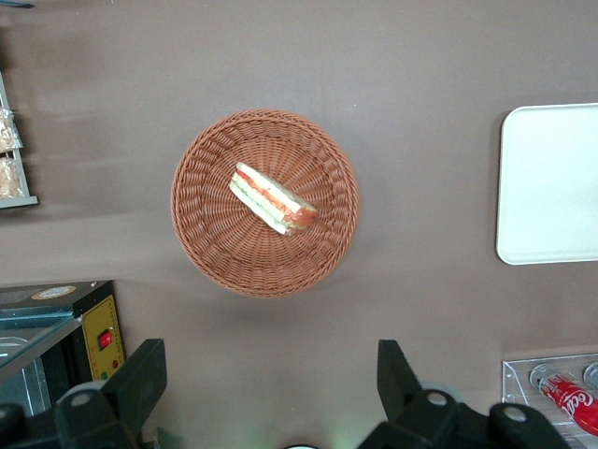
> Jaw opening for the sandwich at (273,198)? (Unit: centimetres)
5.3 centimeters
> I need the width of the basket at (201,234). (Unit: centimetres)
29.0 centimeters
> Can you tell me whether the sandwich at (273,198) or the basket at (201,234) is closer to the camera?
The sandwich
